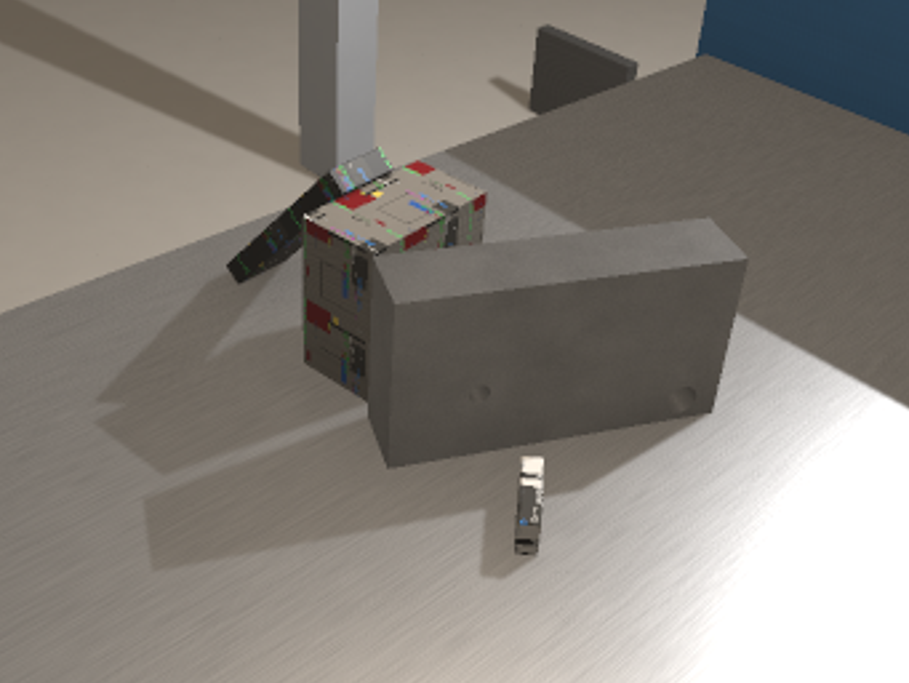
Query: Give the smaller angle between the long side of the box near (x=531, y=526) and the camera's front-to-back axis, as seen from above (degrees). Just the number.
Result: 2
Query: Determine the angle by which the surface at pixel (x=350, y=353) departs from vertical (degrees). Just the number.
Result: 0
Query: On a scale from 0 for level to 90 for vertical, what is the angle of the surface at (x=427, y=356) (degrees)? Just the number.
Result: 90
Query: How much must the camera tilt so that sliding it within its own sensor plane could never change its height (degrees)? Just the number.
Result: 53
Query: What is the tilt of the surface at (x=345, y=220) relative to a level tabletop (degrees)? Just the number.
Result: 1
